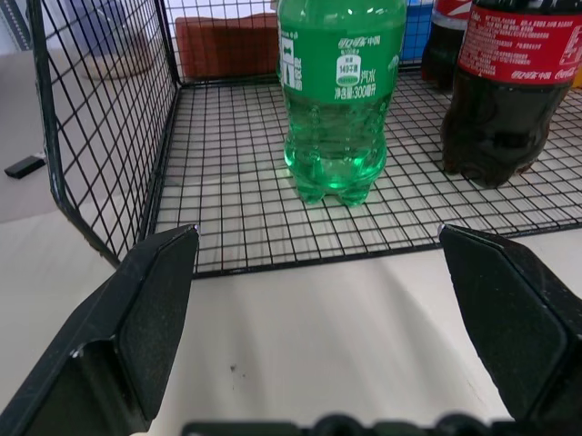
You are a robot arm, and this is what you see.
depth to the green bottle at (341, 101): 17.1 centimetres
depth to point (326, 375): 14.8 centimetres
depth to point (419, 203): 22.5 centimetres
